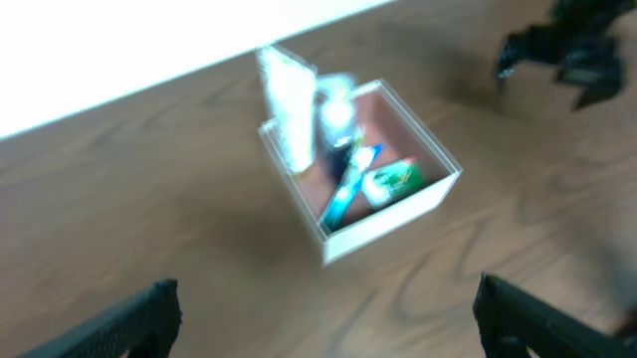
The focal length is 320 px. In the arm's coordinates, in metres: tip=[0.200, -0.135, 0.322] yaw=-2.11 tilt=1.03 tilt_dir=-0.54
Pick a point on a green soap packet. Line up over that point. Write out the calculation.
Green soap packet: pixel (392, 182)
Going straight down, the gripper lands: below the image
Error right in the image ≈ 0.107 m
Error up in the image ≈ 0.228 m
Image right, in the arm's axes = (cos(yaw), sin(yaw)) = (cos(-2.11), sin(-2.11)) = (-0.513, -0.858)
Image up, in the arm's axes = (-sin(yaw), cos(yaw)) = (0.858, -0.513)
Move = error right × image right + error up × image up = 0.107 × (-0.513, -0.858) + 0.228 × (0.858, -0.513) = (0.141, -0.209) m
Goal = tip + move = (0.200, -0.135) + (0.141, -0.209) = (0.341, -0.344) m
Length of the move = √(0.141² + (-0.209)²) = 0.252 m
Lined up to begin with (within 0.02 m)? 0.252 ≥ 0.02, so no
